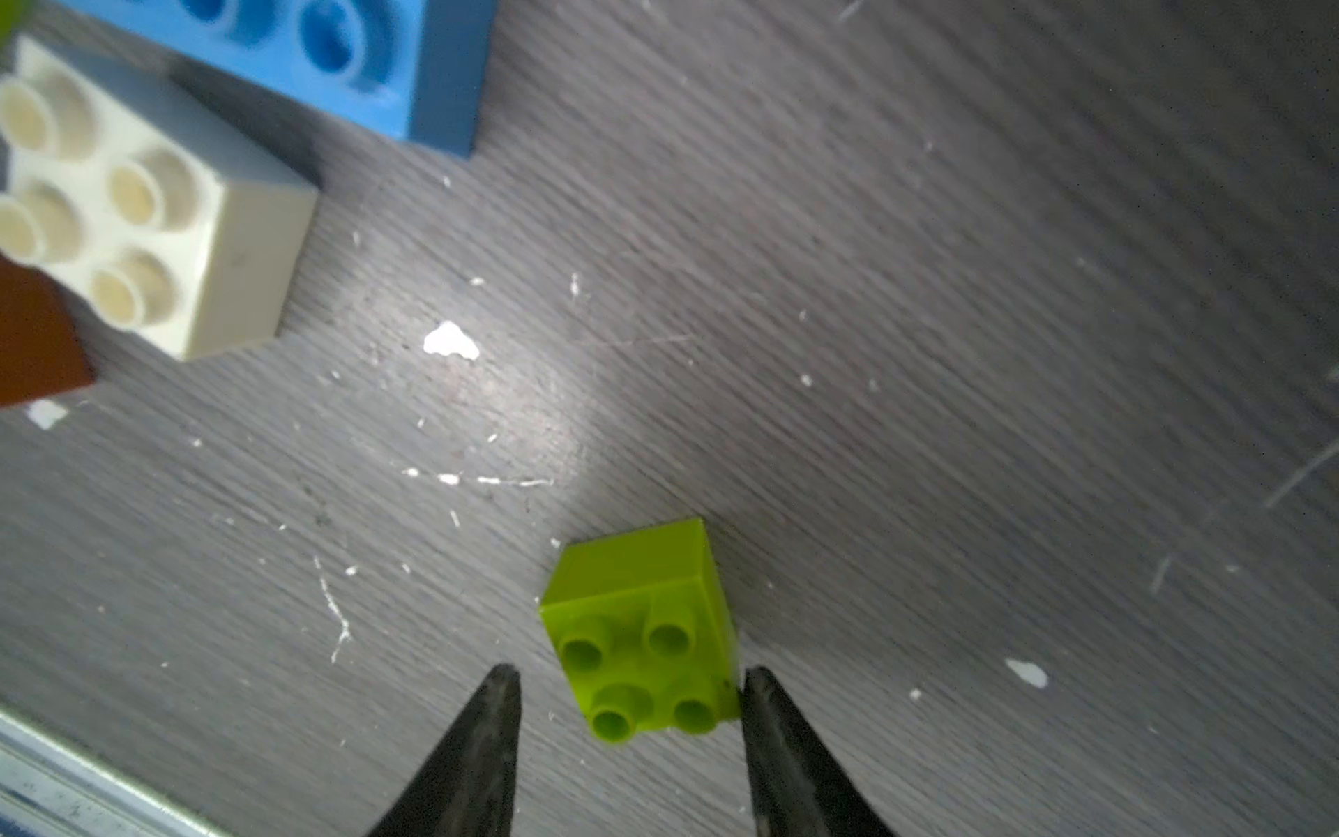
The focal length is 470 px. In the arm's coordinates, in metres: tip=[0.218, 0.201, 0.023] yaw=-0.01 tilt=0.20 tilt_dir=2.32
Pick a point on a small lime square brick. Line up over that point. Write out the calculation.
Small lime square brick: at (646, 632)
Going straight down, the gripper lands at: (679, 691)
Error right in the picture ≈ -0.005 m
Error up in the picture ≈ 0.021 m
Picture right, in the arm's axes = (cos(yaw), sin(yaw)) = (cos(-0.01), sin(-0.01)) = (1.000, -0.010)
Picture up, in the arm's axes = (-sin(yaw), cos(yaw)) = (0.010, 1.000)
Move = error right × picture right + error up × picture up = -0.005 × (1.000, -0.010) + 0.021 × (0.010, 1.000) = (-0.005, 0.021) m
Target = tip + move = (0.218, 0.201) + (-0.005, 0.021) = (0.213, 0.222) m
Distance to move = √((-0.005)² + 0.021²) = 0.022 m
Lined up already (within 0.02 m)? 0.022 ≥ 0.02, so no
